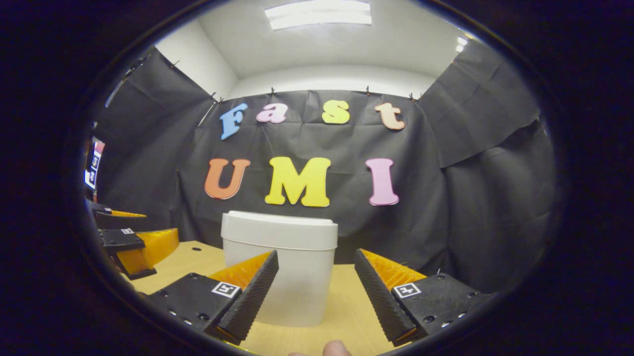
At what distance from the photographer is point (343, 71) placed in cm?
153.0

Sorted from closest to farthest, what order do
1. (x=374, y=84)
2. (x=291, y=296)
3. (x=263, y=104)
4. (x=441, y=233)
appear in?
(x=291, y=296), (x=441, y=233), (x=263, y=104), (x=374, y=84)

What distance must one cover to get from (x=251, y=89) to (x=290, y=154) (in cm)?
162.2

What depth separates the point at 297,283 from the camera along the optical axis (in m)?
0.206

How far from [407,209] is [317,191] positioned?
0.514m

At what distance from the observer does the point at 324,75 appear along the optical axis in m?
1.535

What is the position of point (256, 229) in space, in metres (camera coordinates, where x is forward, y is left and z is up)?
(0.210, 0.092, -0.077)

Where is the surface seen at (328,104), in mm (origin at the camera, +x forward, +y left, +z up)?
(1018, -67, 656)

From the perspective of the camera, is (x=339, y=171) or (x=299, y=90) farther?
(x=299, y=90)

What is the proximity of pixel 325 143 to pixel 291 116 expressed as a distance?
352 millimetres

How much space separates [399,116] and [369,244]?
37.46 inches

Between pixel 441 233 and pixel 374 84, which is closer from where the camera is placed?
pixel 441 233

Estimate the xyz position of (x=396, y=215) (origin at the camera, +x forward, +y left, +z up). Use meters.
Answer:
(0.761, -0.422, -0.197)

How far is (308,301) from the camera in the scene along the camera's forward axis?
0.664 ft

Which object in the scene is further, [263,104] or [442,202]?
[263,104]

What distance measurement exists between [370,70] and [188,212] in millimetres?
2635

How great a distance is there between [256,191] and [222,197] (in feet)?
0.817

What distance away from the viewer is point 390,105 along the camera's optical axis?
0.926 meters

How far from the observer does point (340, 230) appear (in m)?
0.767

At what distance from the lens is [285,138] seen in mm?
933

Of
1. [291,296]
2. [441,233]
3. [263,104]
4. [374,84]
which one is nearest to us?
[291,296]

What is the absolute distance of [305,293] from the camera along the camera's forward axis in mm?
204

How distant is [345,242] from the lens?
2.485 ft
